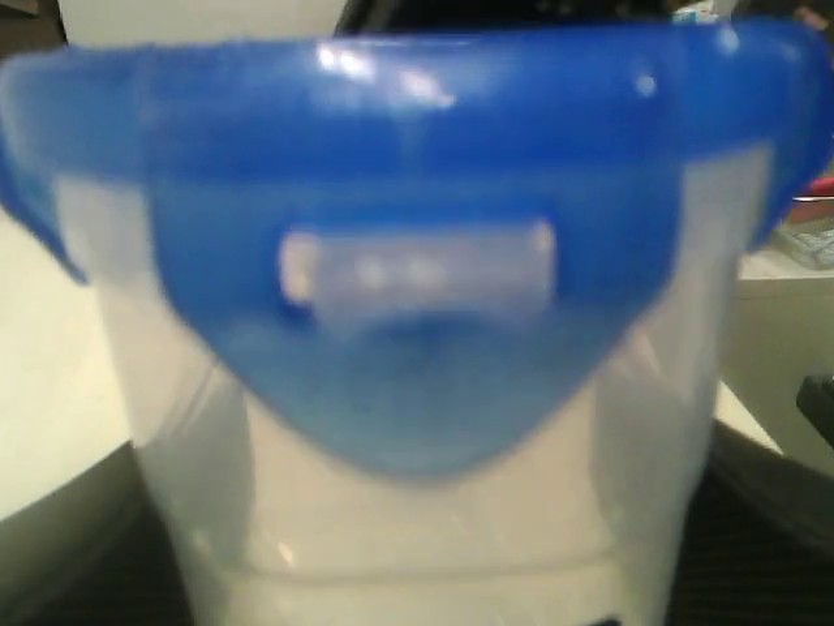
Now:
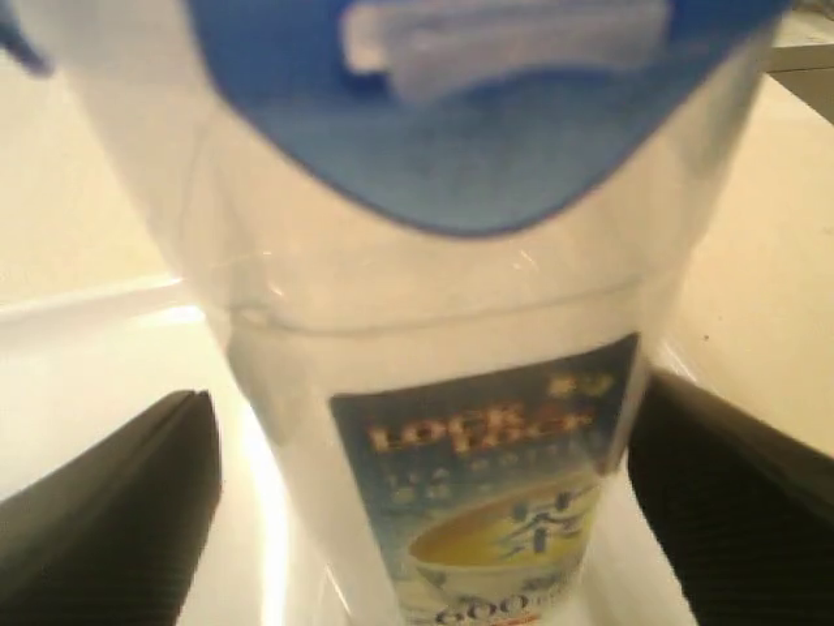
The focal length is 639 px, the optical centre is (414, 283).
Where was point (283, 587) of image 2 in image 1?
out of view
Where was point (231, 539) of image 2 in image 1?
out of view
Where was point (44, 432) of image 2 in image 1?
out of view
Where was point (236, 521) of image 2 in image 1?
out of view
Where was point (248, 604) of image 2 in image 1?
out of view
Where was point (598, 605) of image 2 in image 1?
out of view
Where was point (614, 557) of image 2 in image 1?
out of view
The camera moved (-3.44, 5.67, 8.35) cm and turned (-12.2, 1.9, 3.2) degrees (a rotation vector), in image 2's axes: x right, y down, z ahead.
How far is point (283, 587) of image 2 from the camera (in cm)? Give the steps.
Match in image 1: out of view, so can't triangulate
Estimated depth ≈ 16.3 cm
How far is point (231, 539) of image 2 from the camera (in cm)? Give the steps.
Match in image 1: out of view, so can't triangulate
Estimated depth ≈ 17.1 cm
